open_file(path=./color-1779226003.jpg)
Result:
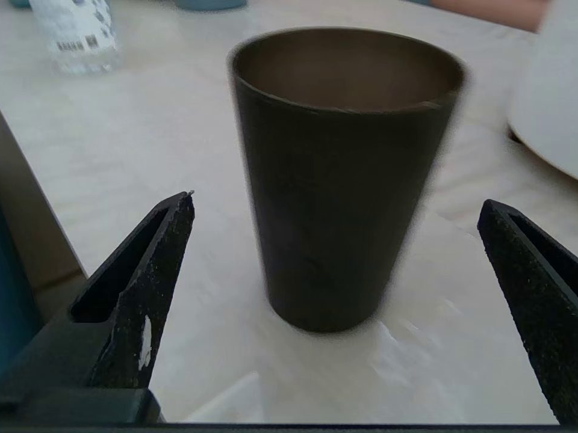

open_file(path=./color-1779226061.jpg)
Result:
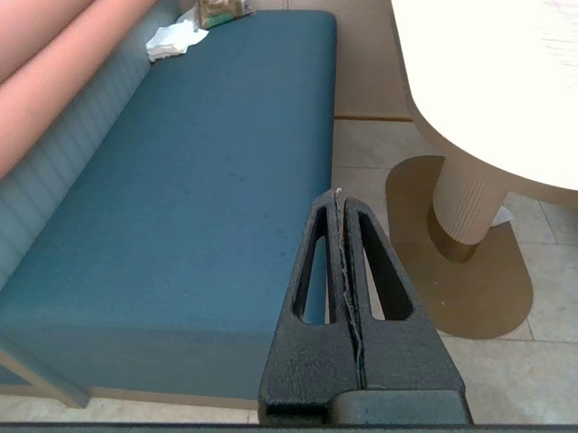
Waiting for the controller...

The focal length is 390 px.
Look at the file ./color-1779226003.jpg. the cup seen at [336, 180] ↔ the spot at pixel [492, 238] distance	51 mm
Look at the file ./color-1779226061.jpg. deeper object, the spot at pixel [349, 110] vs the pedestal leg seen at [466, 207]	the spot at pixel [349, 110]
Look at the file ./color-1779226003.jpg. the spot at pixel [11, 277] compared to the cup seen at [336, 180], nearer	the cup seen at [336, 180]
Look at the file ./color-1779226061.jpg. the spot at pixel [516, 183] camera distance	338 mm
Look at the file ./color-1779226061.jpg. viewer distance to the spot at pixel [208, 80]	1050 mm
